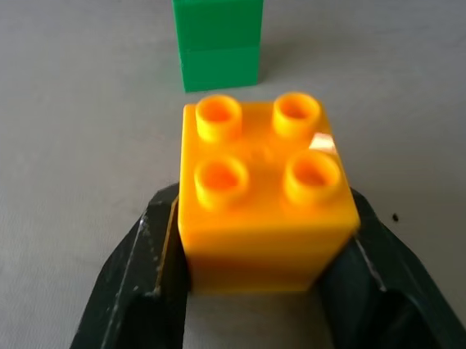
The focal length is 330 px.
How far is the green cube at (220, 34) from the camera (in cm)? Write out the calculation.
Actual size ≈ 3.1 cm
Edge pixels: (177, 34), (260, 34)
Apparent size = 260 − 177 = 83 px
Distance = focal length × actual size / apparent size = 330 × 3.1 / 83 = 12.3 cm
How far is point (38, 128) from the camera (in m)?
0.13
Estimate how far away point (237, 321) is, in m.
0.08
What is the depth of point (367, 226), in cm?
6.7
